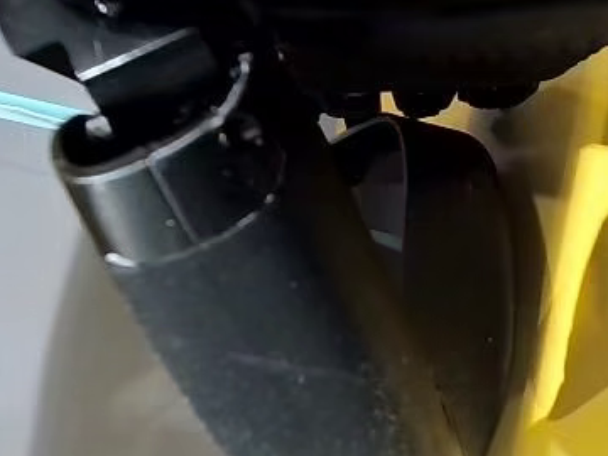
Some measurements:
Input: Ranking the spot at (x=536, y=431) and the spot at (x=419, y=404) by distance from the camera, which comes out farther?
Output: the spot at (x=536, y=431)
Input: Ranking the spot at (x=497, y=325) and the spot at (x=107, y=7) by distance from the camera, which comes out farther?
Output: the spot at (x=497, y=325)
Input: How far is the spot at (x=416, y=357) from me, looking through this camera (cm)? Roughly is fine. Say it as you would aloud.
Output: seven centimetres
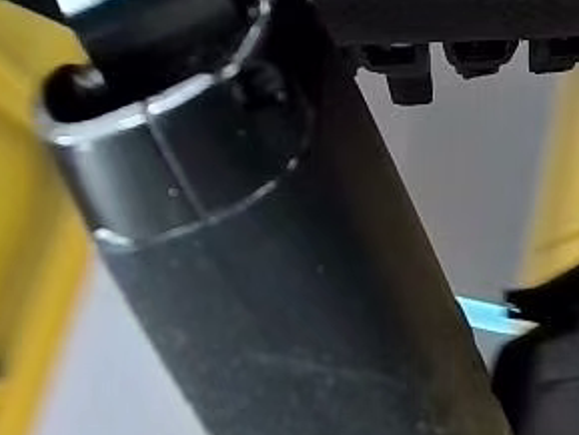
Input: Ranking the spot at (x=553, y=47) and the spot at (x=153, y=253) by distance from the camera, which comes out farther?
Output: the spot at (x=553, y=47)
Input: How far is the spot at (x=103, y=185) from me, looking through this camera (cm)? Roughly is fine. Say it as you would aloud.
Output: six centimetres
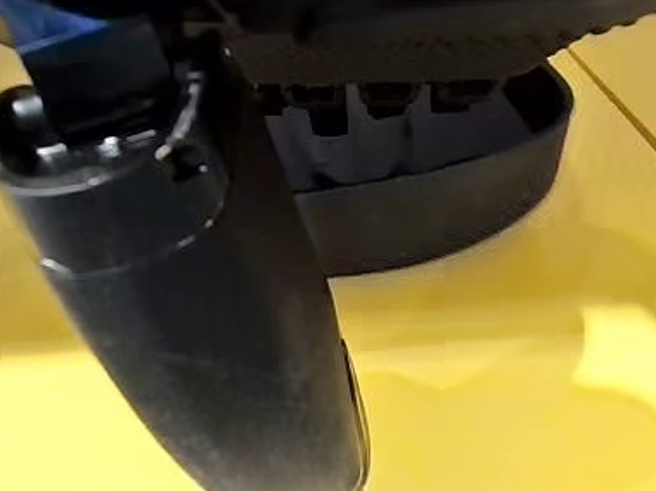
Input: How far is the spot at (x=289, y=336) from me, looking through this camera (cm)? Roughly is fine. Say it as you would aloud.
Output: seven centimetres
